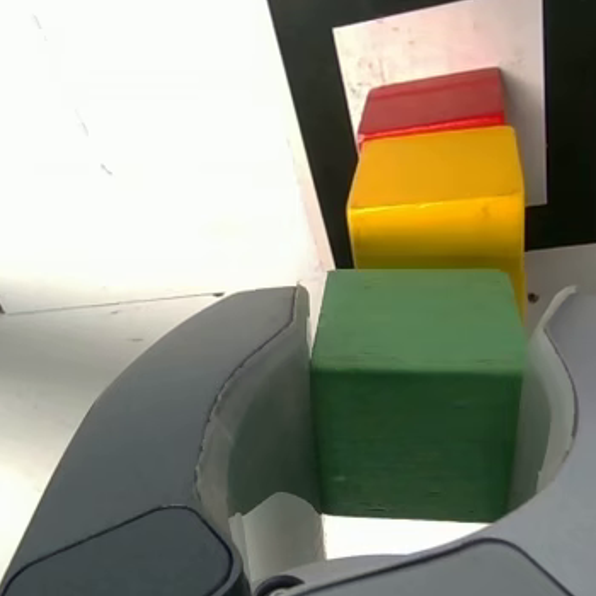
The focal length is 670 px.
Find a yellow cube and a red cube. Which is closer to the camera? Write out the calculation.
Yellow cube: pixel (436, 201), depth ≈ 14.9 cm
Red cube: pixel (458, 99), depth ≈ 19.0 cm
Compare the depths: 14.9 < 19.0
Answer: yellow cube
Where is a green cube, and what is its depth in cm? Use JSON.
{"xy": [395, 372], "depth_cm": 11.2}
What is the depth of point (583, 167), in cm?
21.9
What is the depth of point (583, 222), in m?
0.23
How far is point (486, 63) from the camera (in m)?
0.20
